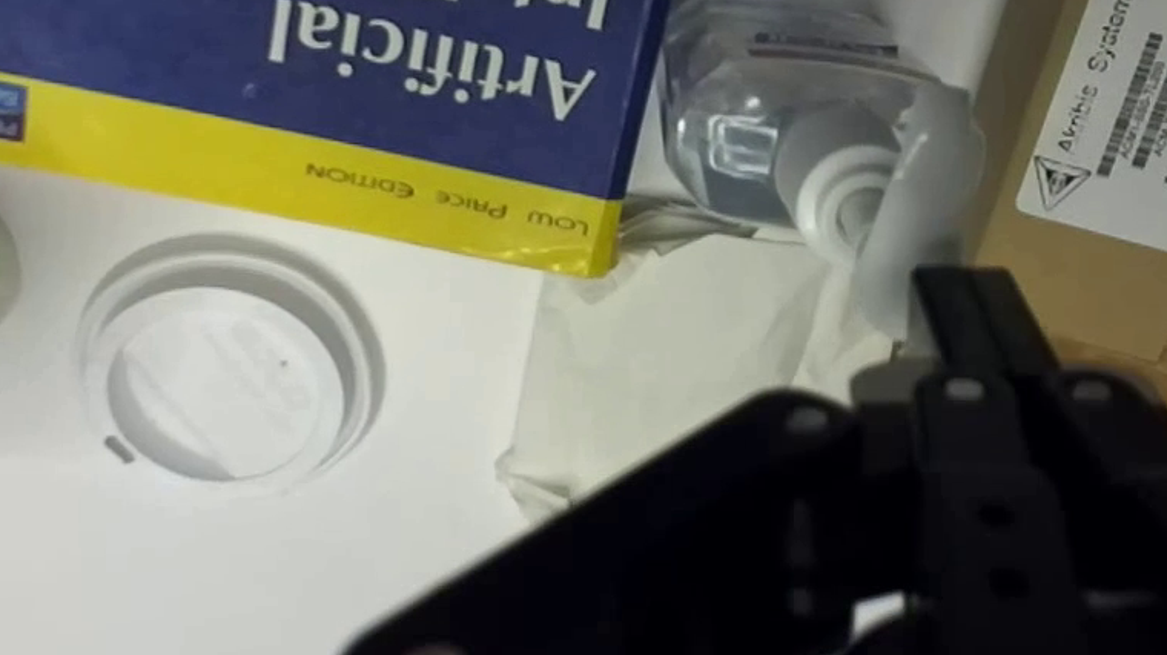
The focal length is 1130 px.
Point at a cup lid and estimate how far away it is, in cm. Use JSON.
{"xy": [229, 359], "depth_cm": 34.6}
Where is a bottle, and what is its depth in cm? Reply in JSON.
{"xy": [823, 144], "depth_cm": 22.3}
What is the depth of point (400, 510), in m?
0.391
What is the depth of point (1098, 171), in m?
0.326
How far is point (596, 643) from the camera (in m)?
0.090
